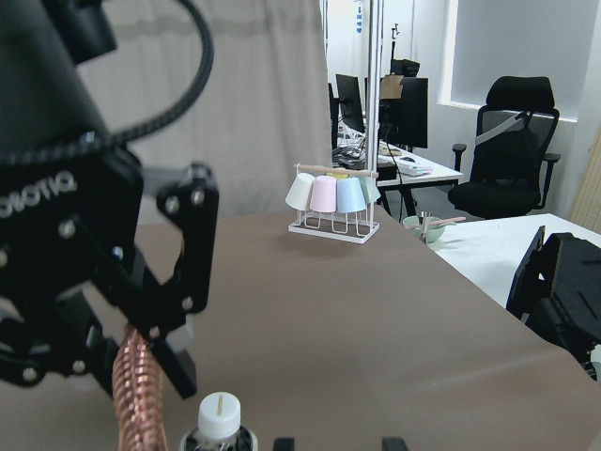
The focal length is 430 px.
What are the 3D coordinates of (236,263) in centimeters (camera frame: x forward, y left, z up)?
(103.6, 15.6, -9.4)

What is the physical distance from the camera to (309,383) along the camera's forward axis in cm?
64.3

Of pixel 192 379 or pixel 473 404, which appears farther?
pixel 473 404

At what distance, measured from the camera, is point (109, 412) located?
59.7cm

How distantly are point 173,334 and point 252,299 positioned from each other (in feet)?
2.279

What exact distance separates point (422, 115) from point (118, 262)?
6.688 ft

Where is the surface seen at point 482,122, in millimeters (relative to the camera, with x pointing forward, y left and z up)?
(3086, -1283, 722)

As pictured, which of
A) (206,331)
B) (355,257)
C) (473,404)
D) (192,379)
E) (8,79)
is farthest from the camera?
(355,257)

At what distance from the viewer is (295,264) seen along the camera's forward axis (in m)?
1.022

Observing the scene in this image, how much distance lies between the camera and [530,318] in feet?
2.613

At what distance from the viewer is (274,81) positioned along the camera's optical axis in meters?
1.825

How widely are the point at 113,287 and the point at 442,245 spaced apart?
1284 mm

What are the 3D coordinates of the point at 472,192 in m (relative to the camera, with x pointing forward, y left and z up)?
(2.864, -1.128, 0.211)

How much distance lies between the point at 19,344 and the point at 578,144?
3.255 metres

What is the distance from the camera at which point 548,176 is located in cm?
273.8

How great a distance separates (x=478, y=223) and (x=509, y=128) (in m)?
1.801

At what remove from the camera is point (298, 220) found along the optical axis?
4.125ft

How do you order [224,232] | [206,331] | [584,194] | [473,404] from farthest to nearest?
[584,194] > [224,232] > [206,331] > [473,404]

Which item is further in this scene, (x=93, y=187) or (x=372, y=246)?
(x=372, y=246)

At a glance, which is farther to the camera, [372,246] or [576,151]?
[576,151]

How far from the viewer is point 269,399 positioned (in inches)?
24.17

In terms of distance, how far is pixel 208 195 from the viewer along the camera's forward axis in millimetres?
169

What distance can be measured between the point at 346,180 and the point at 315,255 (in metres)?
0.205
